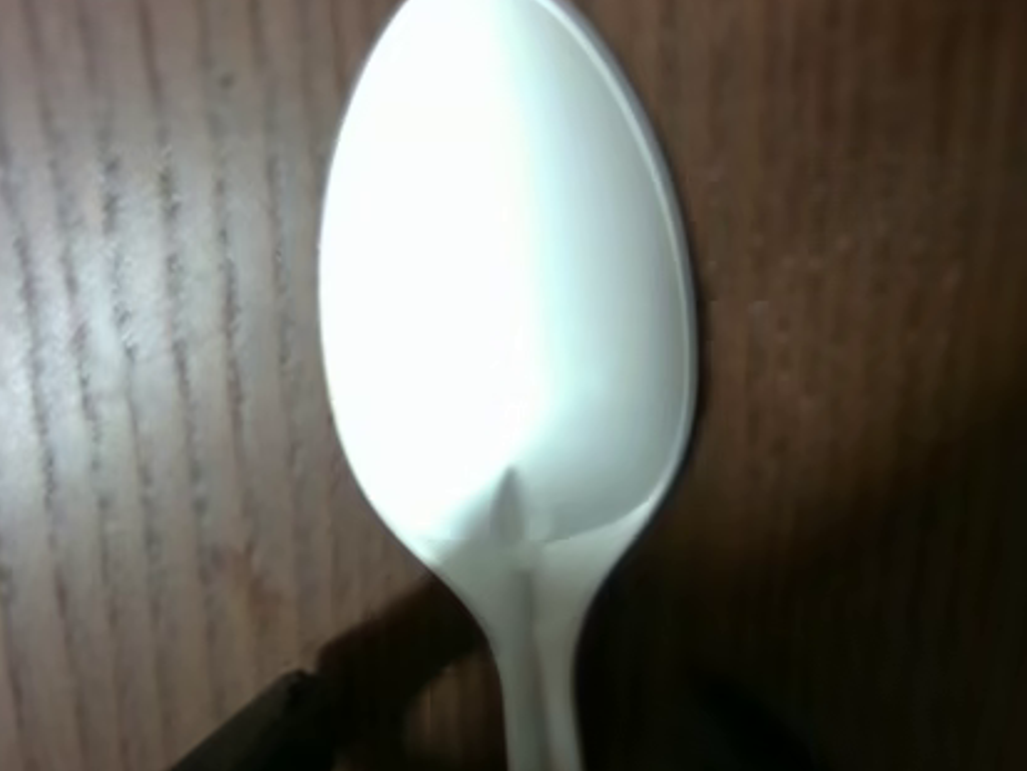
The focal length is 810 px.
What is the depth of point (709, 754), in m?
0.08
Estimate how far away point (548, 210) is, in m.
0.08
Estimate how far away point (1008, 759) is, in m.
0.10
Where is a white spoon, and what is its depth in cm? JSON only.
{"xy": [503, 264], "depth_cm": 8.2}
